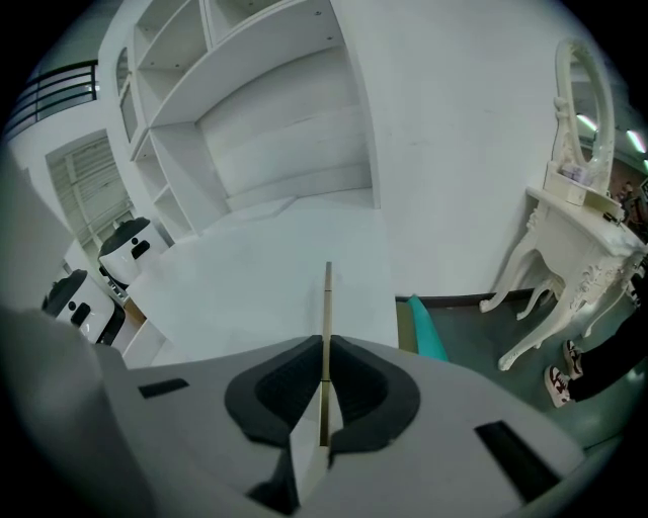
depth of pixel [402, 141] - 0.390m
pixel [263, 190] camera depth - 0.596m
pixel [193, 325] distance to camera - 0.166m
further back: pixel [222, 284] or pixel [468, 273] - Pixel [468, 273]
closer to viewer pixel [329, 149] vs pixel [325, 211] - Pixel [325, 211]
